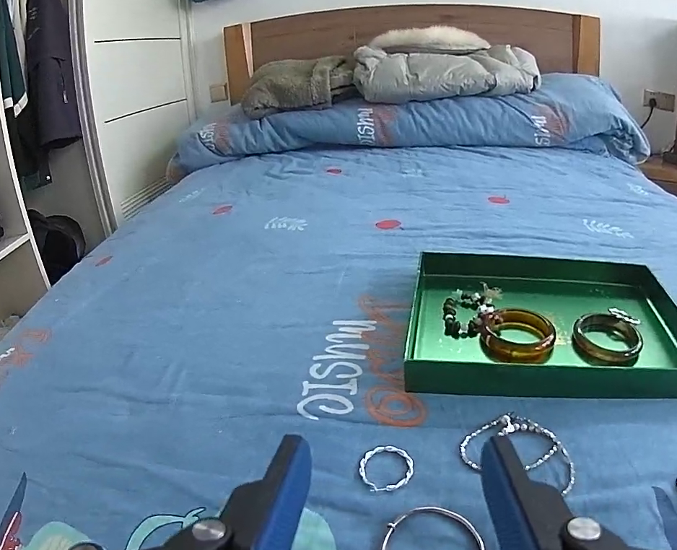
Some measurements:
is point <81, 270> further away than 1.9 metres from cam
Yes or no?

no

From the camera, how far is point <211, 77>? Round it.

about 1.88 metres

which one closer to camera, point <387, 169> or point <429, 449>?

point <429, 449>

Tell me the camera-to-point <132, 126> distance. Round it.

about 1.50 metres

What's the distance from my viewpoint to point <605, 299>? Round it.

about 0.47 metres

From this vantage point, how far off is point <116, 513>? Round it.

about 0.29 metres

